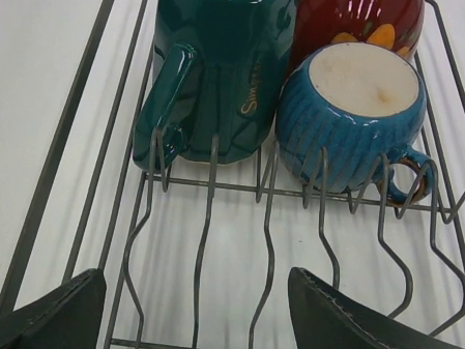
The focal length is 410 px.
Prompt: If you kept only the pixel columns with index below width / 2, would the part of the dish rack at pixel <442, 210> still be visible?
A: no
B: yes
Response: A

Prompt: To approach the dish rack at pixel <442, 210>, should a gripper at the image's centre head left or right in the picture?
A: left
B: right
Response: B

